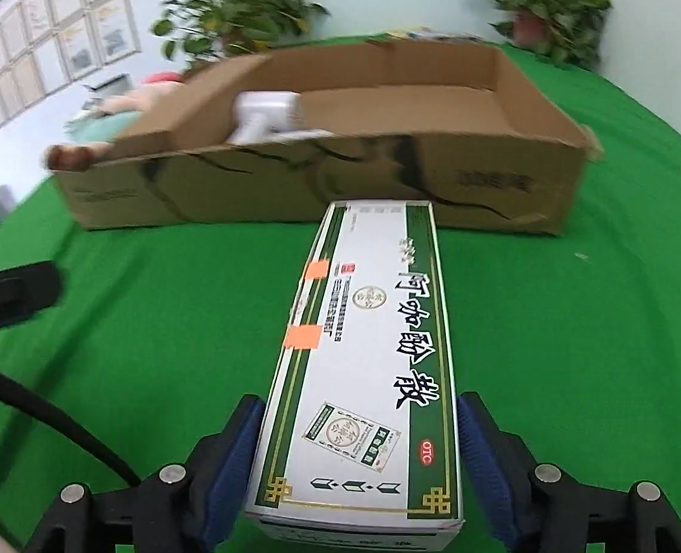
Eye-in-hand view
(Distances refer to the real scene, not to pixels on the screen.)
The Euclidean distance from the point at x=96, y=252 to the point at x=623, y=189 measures 516 millimetres.
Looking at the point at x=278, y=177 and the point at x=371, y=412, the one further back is the point at x=278, y=177.
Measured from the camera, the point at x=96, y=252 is 291 millimetres away.
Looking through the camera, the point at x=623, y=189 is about 284 millimetres away.
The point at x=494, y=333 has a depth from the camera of 189 millimetres.
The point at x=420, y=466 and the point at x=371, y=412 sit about 24 millimetres from each other.
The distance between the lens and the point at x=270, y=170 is 247 millimetres.
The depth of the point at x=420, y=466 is 94 millimetres.
